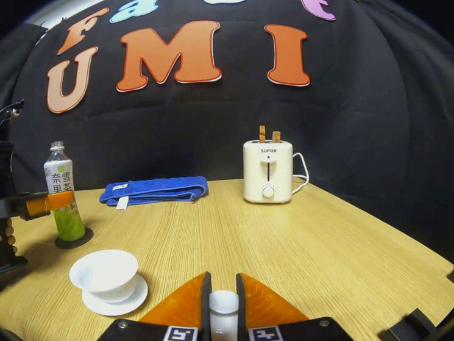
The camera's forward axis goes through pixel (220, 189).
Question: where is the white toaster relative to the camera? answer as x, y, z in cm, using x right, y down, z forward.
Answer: (11.0, -9.0, 44.4)

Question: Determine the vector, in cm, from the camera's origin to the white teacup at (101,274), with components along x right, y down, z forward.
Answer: (-12.5, 10.0, 16.0)

